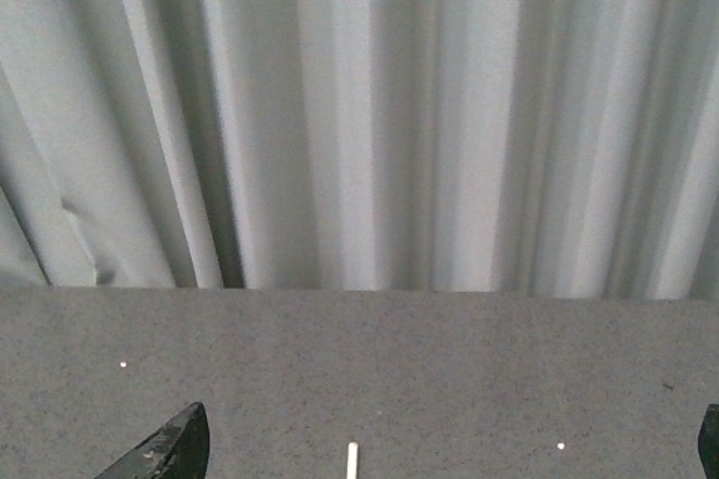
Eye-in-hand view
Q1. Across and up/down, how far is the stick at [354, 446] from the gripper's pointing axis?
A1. 1.6 inches to the left / 11.2 inches down

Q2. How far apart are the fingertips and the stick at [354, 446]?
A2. 15.6 inches

